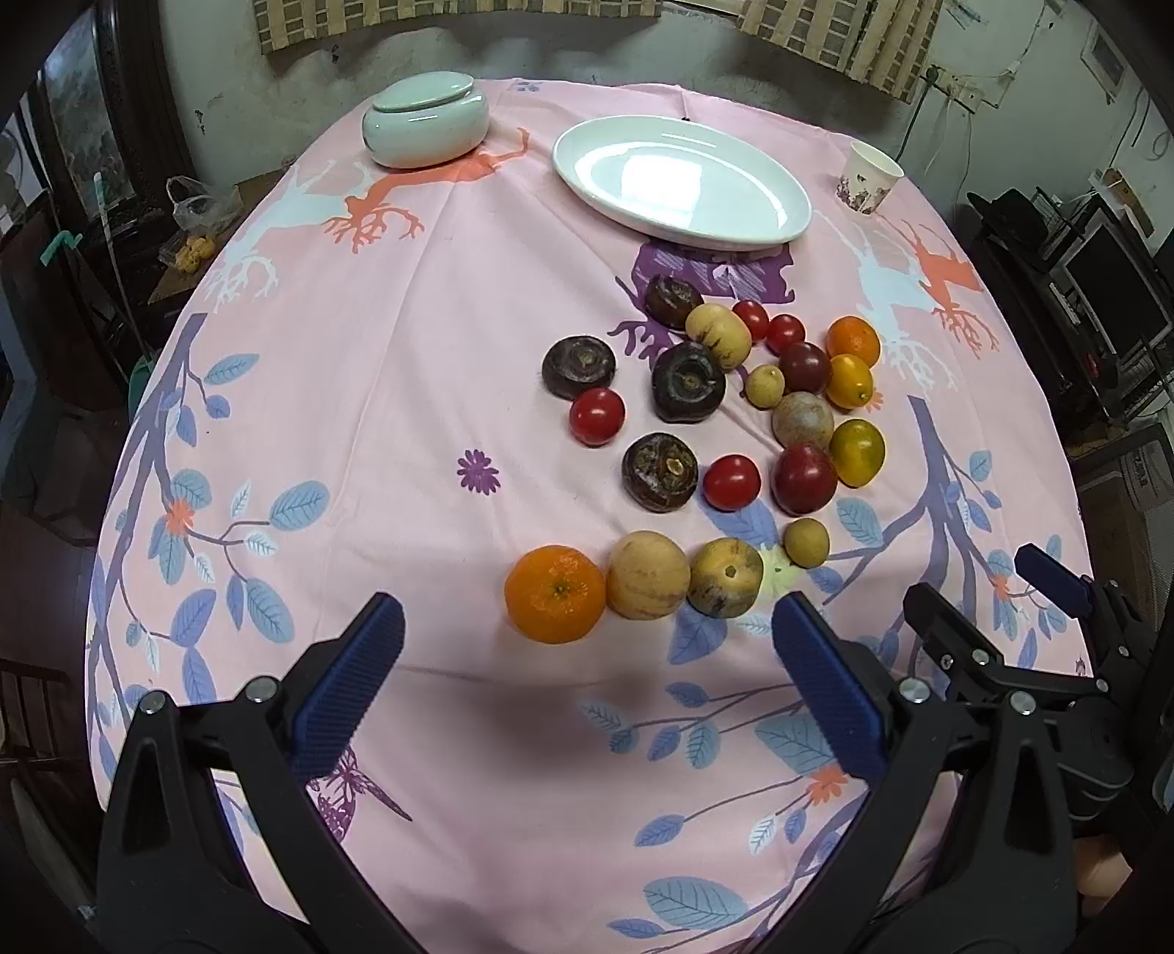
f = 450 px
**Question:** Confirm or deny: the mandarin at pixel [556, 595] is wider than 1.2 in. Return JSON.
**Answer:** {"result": true}

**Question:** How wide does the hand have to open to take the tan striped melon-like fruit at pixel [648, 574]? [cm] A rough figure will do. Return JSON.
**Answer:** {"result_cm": 4}

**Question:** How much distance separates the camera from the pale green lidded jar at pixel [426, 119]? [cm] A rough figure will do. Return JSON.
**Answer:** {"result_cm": 32}

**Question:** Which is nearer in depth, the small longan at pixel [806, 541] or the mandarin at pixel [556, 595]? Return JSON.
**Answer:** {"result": "mandarin"}

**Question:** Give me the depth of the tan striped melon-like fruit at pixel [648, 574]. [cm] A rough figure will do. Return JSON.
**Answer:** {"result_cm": 20}

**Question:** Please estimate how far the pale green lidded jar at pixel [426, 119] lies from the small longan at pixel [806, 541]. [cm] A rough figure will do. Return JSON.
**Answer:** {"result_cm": 48}

